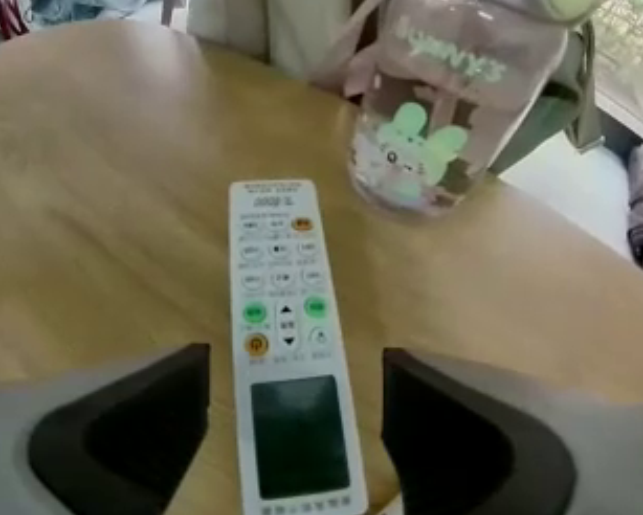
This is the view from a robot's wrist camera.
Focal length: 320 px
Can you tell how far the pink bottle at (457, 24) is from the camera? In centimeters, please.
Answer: about 8.9 centimeters
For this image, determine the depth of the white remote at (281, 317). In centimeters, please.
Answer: about 12.9 centimeters
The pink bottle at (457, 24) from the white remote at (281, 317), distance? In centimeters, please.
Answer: about 13.0 centimeters
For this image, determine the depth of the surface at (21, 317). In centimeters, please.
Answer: about 12.5 centimeters
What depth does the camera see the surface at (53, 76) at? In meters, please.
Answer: about 0.206 meters
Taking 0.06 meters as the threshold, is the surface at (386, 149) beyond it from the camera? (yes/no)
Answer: yes
